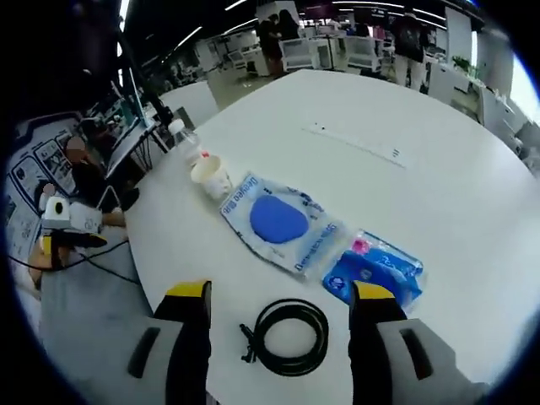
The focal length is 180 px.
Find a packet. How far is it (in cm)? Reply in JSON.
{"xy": [278, 222], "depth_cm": 29.4}
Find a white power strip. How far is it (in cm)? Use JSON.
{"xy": [354, 142], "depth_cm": 38.0}
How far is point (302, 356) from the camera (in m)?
0.173
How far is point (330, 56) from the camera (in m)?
2.429
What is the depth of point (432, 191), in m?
0.259
